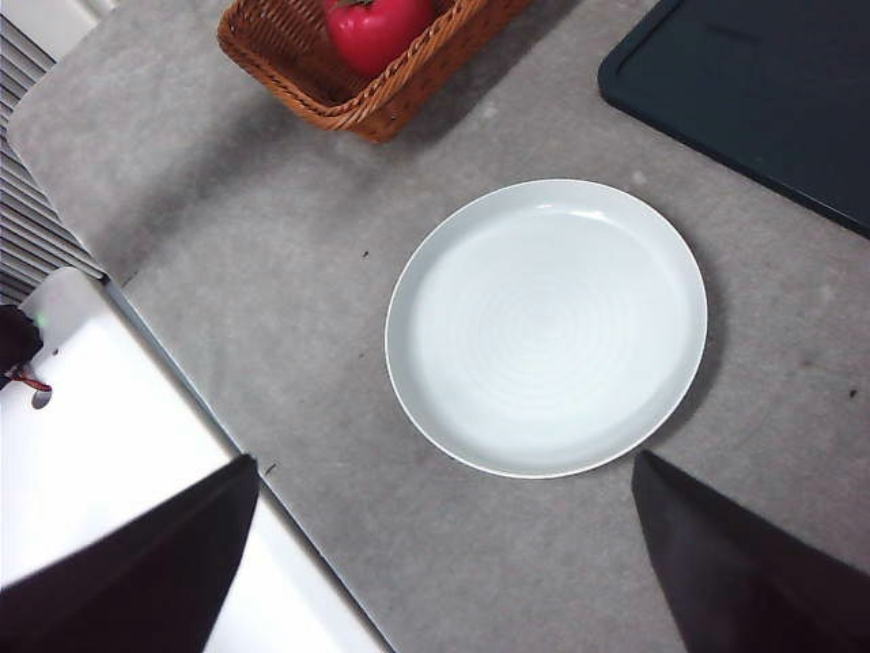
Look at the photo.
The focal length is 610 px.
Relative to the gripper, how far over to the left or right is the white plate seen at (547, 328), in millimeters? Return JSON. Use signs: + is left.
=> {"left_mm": -60}
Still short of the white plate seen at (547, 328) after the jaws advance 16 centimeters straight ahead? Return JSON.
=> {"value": true}
